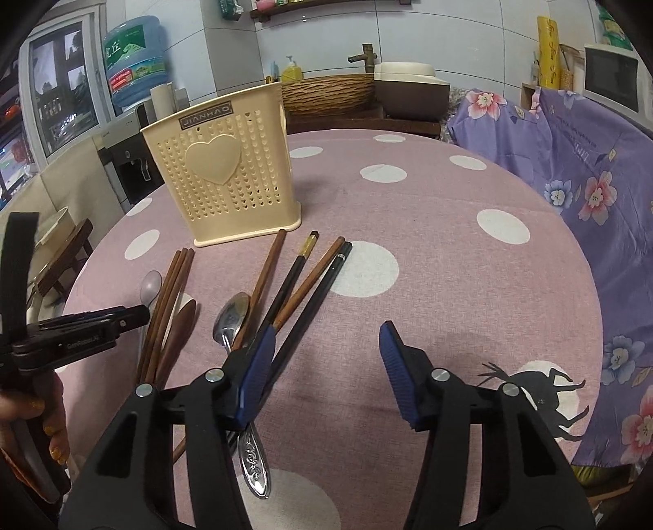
is point <203, 197> closer than 100 mm to the camera
(Y/N)
N
Give me the range from the camera to point <180, 259>.
About 247 mm
Report the depth value at point <287, 445>.
About 117 mm
What depth would a depth sensor at the camera report for point <493, 383>?
About 124 mm
Point <358, 58> vs point <391, 221>, which is nearer the lens?
Point <391, 221>
If you stretched a string from point <203, 197> straight to point <180, 259>, how long would it be?
About 75 mm
Give me the direct distance from point <391, 221> to point <287, 445>.
About 229 mm
